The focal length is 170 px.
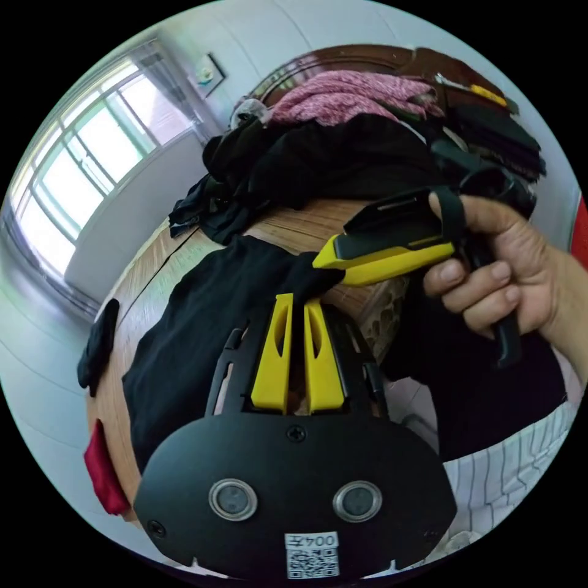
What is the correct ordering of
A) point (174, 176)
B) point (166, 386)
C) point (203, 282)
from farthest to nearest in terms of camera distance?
point (174, 176), point (203, 282), point (166, 386)

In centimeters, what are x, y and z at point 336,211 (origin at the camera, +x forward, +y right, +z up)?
(37.3, 9.2, 20.8)

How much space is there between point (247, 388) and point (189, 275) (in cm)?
42.8

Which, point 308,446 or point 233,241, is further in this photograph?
point 233,241

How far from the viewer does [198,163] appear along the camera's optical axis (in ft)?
5.21

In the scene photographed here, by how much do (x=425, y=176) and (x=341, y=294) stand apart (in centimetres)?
35.9

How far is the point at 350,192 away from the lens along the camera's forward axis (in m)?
0.36

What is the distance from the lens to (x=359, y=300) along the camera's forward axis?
9.55 inches

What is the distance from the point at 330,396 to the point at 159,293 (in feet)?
2.20

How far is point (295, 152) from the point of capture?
1.122ft

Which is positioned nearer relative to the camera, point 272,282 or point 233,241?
point 272,282

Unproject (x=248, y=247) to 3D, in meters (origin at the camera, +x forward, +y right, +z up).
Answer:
(0.356, -0.107, 0.111)

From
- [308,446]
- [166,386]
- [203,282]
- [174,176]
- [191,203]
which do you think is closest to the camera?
[308,446]

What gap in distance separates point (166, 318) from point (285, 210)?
43.9 cm

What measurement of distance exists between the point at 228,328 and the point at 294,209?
34.8 centimetres

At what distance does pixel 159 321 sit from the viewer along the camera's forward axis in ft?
1.26

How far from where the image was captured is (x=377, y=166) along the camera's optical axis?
1.043ft

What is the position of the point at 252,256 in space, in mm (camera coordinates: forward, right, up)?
(332, -90, 85)

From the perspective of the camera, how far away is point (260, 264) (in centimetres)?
30.5

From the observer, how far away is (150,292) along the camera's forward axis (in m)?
0.54

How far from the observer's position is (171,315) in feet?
1.19

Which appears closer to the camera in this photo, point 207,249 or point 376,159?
point 376,159

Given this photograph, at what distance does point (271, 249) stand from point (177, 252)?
1.776 ft
